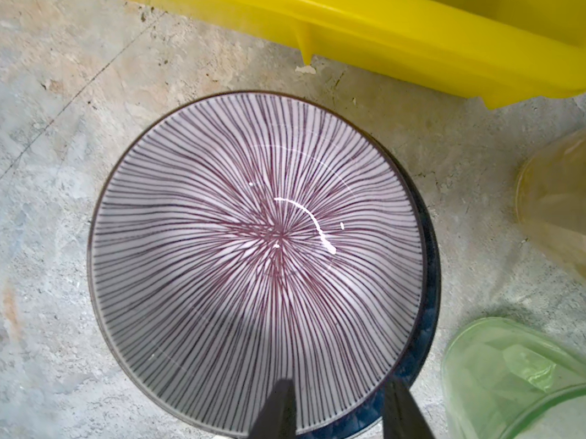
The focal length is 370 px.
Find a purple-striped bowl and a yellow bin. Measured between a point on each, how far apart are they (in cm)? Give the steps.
Purple-striped bowl: pixel (257, 256), depth ≈ 17.0 cm
Yellow bin: pixel (366, 6), depth ≈ 11.1 cm
Offset across the image ≈ 9.2 cm
Depth offset = 17.0 − 11.1 = 5.9 cm
Total distance = √(offset across the image² + depth offset²) = √(9.2² + 5.9²) = 10.9 cm
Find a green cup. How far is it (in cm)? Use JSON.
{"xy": [567, 433], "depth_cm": 12.4}
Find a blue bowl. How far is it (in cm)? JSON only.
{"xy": [428, 320], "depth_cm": 12.8}
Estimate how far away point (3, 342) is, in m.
0.214
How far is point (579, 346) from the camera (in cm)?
21.3
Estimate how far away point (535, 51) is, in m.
0.112
